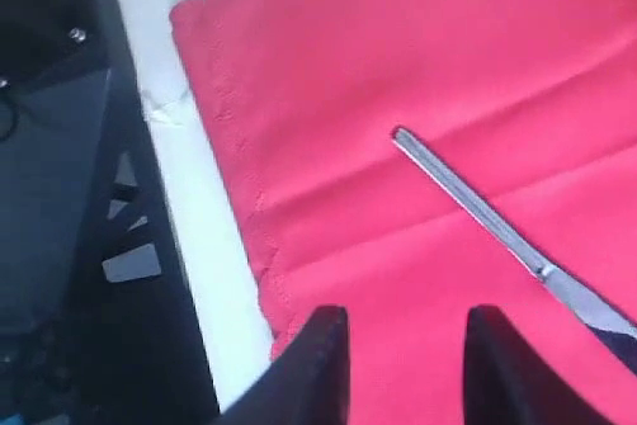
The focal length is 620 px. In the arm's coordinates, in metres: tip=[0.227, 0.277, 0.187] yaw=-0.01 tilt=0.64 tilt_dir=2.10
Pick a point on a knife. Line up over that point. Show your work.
Knife: at (627, 341)
Spot straight below the gripper: (546, 319)
Gap right in the picture ≈ 0.036 m
Gap up in the picture ≈ -0.009 m
Picture right, in the arm's axes = (cos(yaw), sin(yaw)) = (cos(-0.01), sin(-0.01)) = (1.000, -0.010)
Picture up, in the arm's axes = (-sin(yaw), cos(yaw)) = (0.010, 1.000)
Move = gap right × picture right + gap up × picture up = 0.036 × (1.000, -0.010) + (-0.009) × (0.010, 1.000) = (0.036, -0.009) m
New position = tip + move = (0.227, 0.277) + (0.036, -0.009) = (0.263, 0.268) m
Distance to move = √(0.036² + (-0.009)²) = 0.037 m
Lined up before moving (within 0.02 m)? 0.037 ≥ 0.02, so no
